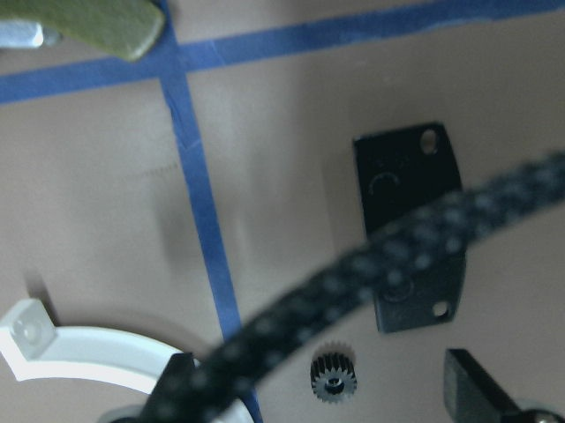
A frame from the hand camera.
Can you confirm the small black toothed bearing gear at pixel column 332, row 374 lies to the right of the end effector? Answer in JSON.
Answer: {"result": true}
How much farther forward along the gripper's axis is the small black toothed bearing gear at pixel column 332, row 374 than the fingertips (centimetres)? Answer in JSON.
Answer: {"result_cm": 3.4}
